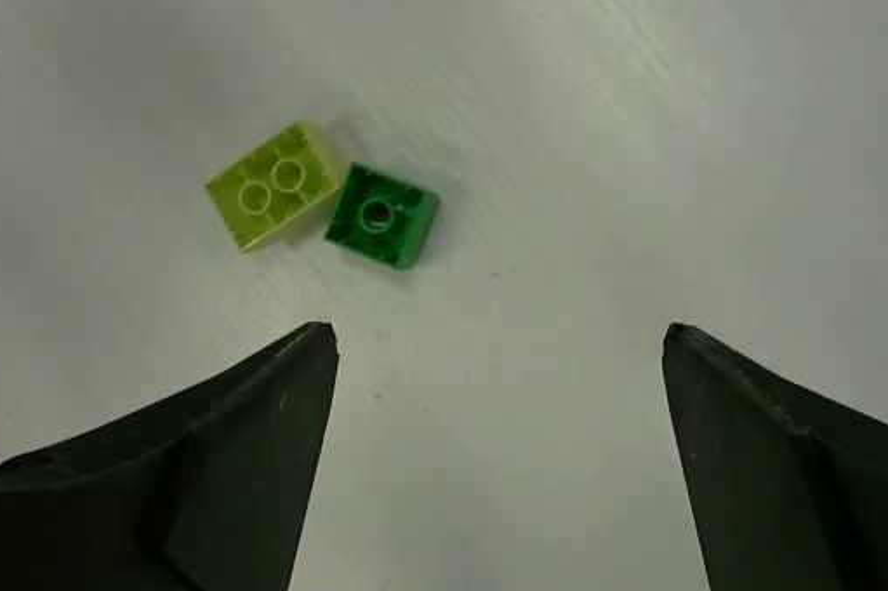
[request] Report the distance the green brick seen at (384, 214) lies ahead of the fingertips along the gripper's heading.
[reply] about 10.0cm
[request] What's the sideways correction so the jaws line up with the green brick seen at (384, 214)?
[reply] left 4.4cm
